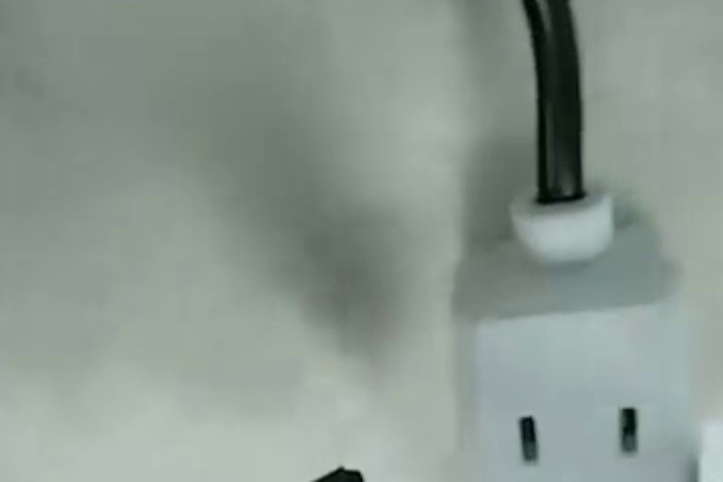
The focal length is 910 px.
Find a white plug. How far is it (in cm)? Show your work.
Location: (583, 444)
Edge pixels: (462, 405), (690, 382)
Span in the image = sqrt((690 - 462)^2 + (405 - 382)^2) = 229 px
Physical span ≈ 2.8 cm
Distance from the camera = focal length * physical span / span in the image = 910 * 2.8 / 229 = 11.1 cm
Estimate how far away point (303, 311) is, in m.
0.139
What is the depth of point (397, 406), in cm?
14.5
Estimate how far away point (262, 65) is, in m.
0.122
